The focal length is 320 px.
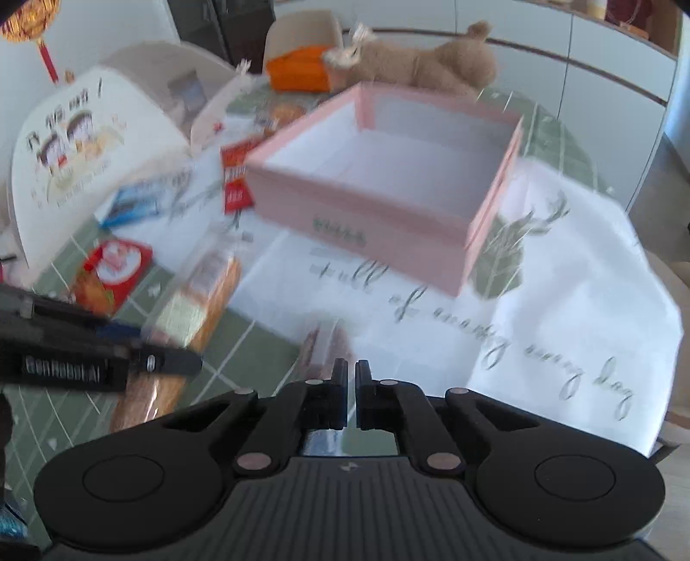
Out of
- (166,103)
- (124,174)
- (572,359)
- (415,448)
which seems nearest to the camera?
(415,448)

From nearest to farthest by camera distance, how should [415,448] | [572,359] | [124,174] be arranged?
[415,448] < [572,359] < [124,174]

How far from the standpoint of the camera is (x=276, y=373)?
0.210 m

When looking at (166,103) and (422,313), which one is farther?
(166,103)

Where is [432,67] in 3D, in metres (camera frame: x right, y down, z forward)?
(0.114, -0.304, 0.349)

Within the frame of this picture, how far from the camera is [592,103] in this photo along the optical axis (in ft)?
2.454

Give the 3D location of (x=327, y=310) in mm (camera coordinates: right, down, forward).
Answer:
(-16, 15, 234)

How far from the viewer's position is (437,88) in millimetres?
358

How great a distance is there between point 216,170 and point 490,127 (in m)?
0.341

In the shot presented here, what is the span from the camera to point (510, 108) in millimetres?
402

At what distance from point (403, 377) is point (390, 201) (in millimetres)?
111

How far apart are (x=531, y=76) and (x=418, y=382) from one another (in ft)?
3.964

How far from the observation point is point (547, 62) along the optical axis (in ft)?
2.438

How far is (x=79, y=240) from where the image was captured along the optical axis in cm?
35.3

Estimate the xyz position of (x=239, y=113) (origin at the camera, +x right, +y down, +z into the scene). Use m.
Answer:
(-0.199, -0.321, 0.497)

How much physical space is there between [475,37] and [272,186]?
36.1 centimetres

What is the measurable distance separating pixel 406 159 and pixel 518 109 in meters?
0.264

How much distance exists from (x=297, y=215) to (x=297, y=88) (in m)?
0.394

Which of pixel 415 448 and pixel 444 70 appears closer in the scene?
pixel 415 448

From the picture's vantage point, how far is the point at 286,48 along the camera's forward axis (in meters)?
1.082

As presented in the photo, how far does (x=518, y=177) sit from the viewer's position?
29.4 cm

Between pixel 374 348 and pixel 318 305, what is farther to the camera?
pixel 318 305

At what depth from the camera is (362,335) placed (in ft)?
0.715
